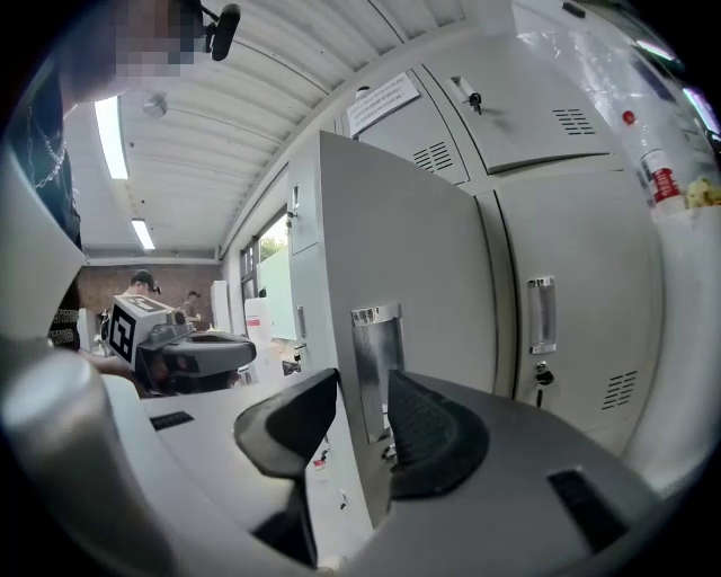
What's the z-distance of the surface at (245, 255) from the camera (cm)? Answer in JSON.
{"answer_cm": 349}
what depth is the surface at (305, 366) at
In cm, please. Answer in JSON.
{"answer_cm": 54}
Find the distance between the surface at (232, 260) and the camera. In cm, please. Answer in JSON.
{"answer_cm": 333}
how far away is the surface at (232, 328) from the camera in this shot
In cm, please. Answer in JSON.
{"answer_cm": 318}
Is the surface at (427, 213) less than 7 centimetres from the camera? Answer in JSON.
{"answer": false}
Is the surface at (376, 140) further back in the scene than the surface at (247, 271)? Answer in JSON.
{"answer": false}
